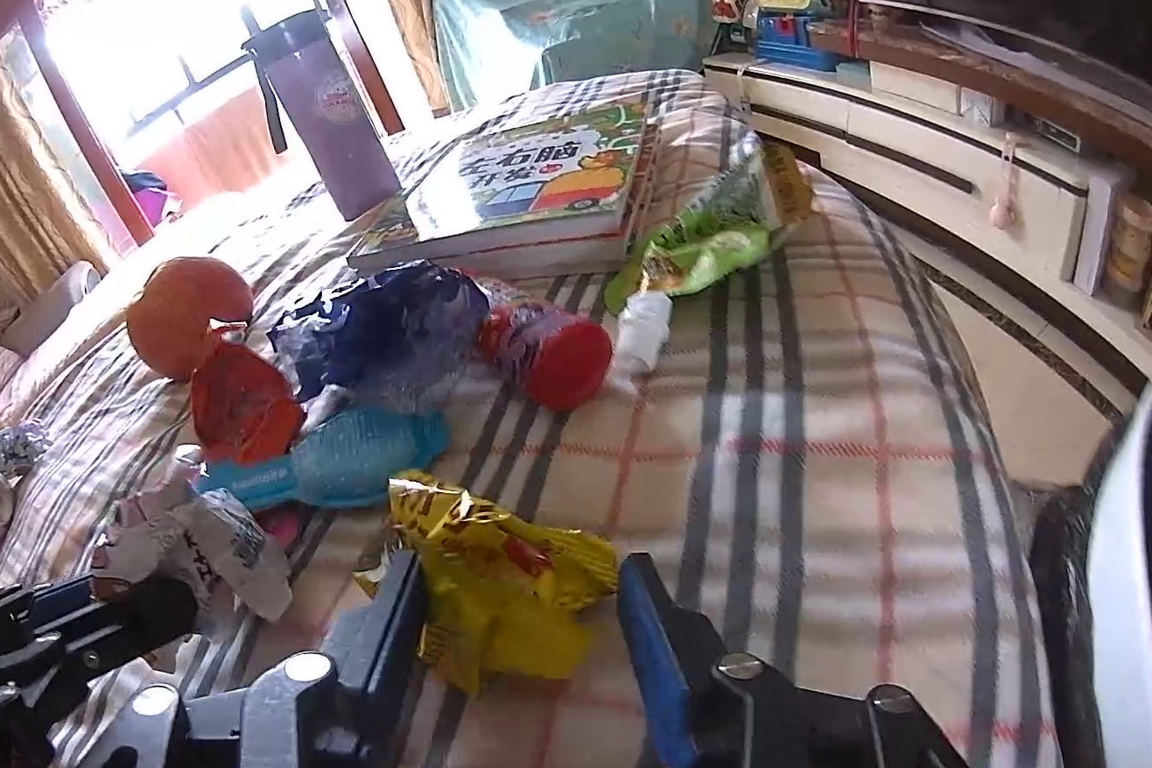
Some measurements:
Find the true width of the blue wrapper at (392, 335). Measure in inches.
About 2.0 in, judging by the image.
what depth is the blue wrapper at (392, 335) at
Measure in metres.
It's 0.179 m away.
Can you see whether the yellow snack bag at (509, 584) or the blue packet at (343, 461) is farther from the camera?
The blue packet is the more distant one.
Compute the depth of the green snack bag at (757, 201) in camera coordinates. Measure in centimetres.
Approximately 20.7 cm.
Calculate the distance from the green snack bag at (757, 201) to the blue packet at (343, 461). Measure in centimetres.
It comes to 20.3 cm.
